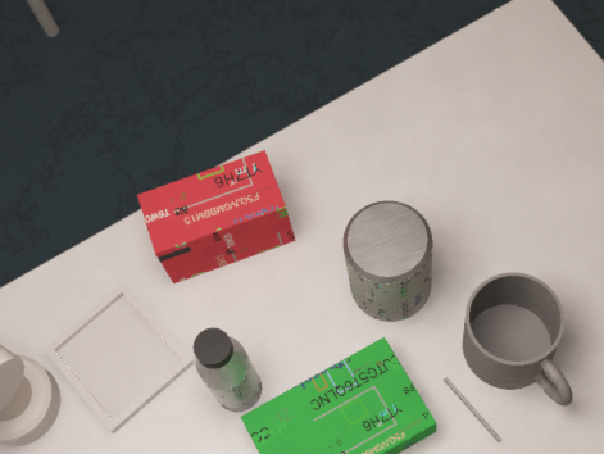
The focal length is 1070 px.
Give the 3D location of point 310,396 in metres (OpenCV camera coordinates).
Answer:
(0.008, 0.145, 0.920)

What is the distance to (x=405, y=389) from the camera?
0.914 meters

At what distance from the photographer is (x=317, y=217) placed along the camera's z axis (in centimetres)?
102.3

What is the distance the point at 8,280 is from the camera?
1934 millimetres

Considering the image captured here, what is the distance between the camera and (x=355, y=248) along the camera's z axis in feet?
2.913

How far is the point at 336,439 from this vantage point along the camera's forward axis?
0.903m

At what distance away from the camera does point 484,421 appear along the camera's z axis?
0.928 meters

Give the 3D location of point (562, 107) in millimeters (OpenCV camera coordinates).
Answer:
(252, -116, 1042)

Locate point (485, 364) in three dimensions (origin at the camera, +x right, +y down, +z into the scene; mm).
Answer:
(153, 115, 898)

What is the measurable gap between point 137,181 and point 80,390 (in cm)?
104.8

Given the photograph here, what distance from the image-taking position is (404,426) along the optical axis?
0.902 meters

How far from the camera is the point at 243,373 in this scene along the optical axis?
0.876 metres

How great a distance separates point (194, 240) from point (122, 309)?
0.116 metres

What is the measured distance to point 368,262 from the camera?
0.882 m
